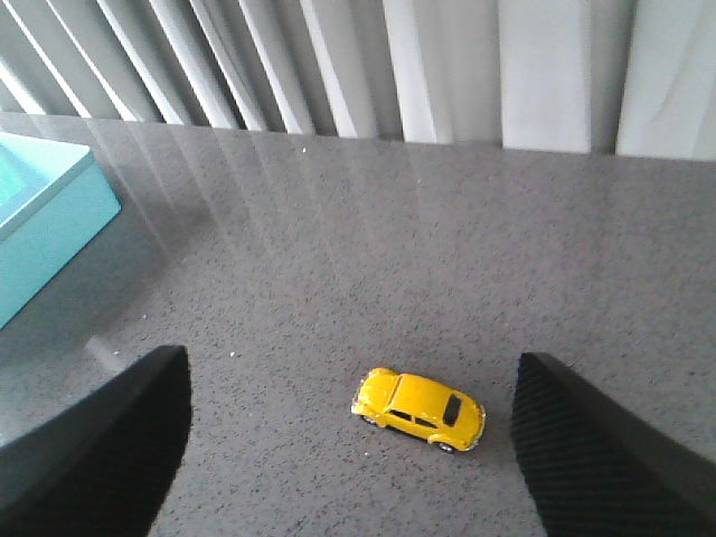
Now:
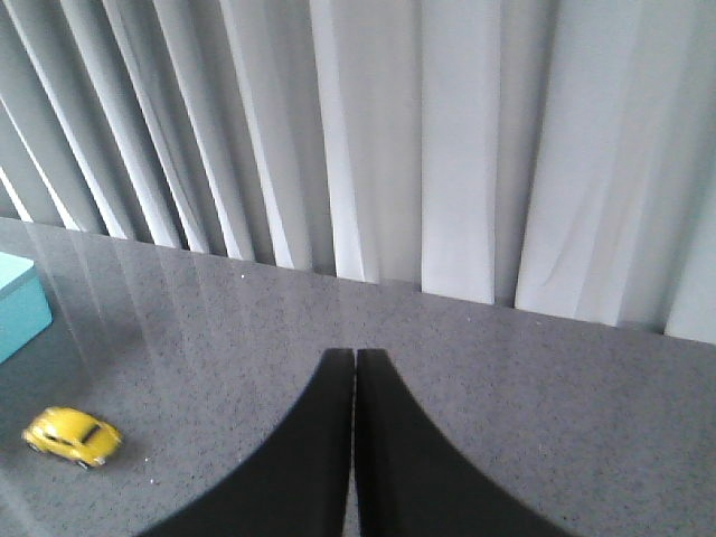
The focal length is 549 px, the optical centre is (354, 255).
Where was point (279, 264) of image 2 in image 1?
[341, 135]
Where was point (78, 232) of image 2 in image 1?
[136, 122]
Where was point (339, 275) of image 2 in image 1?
[407, 139]
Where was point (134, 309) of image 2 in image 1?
[199, 193]
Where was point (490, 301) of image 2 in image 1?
[586, 149]
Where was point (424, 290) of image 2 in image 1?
[506, 145]
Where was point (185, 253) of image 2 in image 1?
[242, 132]
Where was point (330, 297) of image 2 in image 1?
[400, 162]
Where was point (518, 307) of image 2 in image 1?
[620, 152]
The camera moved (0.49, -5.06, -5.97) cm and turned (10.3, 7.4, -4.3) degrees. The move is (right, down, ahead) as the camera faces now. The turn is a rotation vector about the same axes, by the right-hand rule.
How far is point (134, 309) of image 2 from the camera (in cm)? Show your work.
In image 1: (199, 193)
Lens distortion: small
Without the rotation = (199, 193) rotated by (-10.3, -7.4, 4.3) degrees = (122, 277)
Shift in y = 277 - 309 = -32 px
Pixels from centre = 277 - 255 = 22 px
Depth = (focal length * move down - pixels from centre * move ahead) / shift = (549 * (-5.06) - 22 * (-5.97)) / (-32) = (-2777.94 - (-131.34)) / (-32) = -2646.6 / (-32) = 82.7 cm
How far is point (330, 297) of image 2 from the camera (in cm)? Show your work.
In image 1: (400, 162)
Lens distortion: small
Without the rotation = (400, 162) rotated by (-10.3, -7.4, 4.3) degrees = (332, 263)
Shift in y = 263 - 297 = -34 px
Pixels from centre = 263 - 255 = 8 px
Depth = (focal length * move down - pixels from centre * move ahead) / shift = (549 * (-5.06) - 8 * (-5.97)) / (-34) = (-2777.94 - (-47.76)) / (-34) = -2730.18 / (-34) = 80.3 cm
